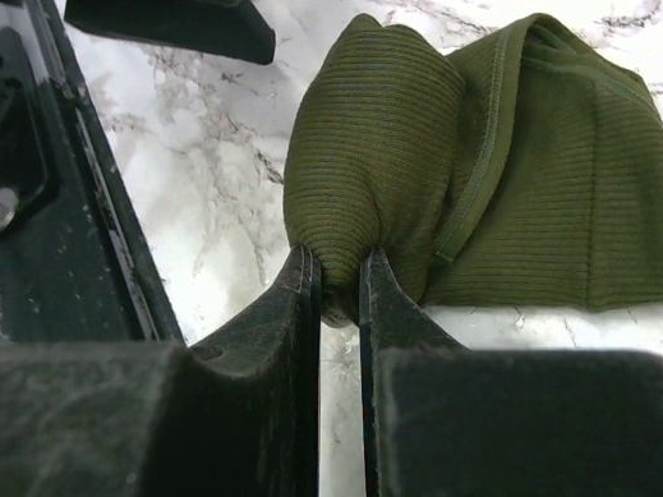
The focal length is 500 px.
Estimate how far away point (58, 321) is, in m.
0.230
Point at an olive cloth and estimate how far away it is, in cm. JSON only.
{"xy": [507, 165], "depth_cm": 16.0}
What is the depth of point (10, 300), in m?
0.247
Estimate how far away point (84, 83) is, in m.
0.311
